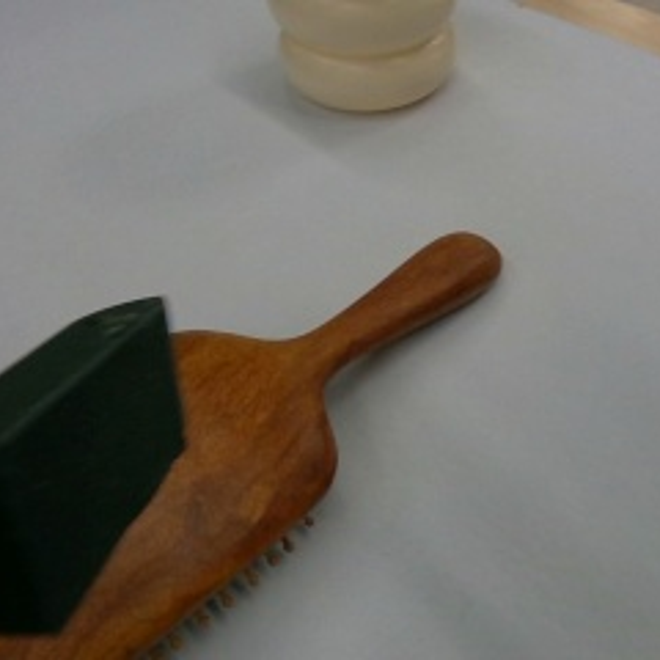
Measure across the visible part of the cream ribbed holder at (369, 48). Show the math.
True size ≈ 9.2 cm
Edge pixels: (284, 56), (452, 56)
Apparent size = 452 - 284 = 168 px
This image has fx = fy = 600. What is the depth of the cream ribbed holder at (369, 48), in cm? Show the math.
Depth = focal length · true size / apparent size = 600 · 9.2 / 168 = 32.9 cm
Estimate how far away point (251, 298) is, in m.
0.25
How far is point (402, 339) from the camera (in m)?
0.24
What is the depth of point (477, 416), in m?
0.21
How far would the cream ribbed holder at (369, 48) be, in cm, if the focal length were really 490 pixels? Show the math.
Depth = focal length · true size / apparent size = 490 · 9.2 / 168 = 26.8 cm
